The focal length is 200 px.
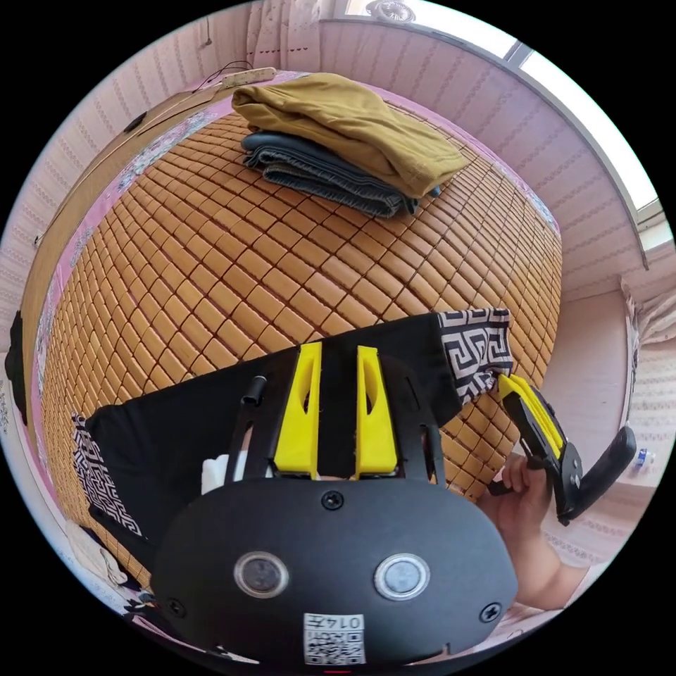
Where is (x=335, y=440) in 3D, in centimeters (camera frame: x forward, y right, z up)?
(17.2, -0.6, -8.8)

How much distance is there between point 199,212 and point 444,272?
319 millimetres

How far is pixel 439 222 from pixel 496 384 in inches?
8.88

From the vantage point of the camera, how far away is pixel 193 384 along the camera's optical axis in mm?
162

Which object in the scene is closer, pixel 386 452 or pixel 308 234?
pixel 386 452

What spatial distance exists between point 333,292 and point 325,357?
6.4 cm

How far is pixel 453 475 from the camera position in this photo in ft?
0.623

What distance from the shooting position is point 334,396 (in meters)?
0.177

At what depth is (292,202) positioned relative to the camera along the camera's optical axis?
195 mm

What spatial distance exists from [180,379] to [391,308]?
232 millimetres

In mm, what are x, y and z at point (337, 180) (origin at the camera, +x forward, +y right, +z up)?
(179, -5, 187)

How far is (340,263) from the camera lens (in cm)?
19.4

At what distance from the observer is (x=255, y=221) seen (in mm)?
188

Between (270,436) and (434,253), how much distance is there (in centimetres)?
24.7

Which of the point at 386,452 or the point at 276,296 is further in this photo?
the point at 276,296

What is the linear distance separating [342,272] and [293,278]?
50 millimetres

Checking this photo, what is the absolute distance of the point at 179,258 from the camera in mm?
173

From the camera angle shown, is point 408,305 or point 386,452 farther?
point 408,305

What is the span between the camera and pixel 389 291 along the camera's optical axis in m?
0.197

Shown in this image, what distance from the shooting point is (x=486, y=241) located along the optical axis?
0.227 metres

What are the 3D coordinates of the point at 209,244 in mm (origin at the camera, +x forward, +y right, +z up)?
(179, -152, 116)
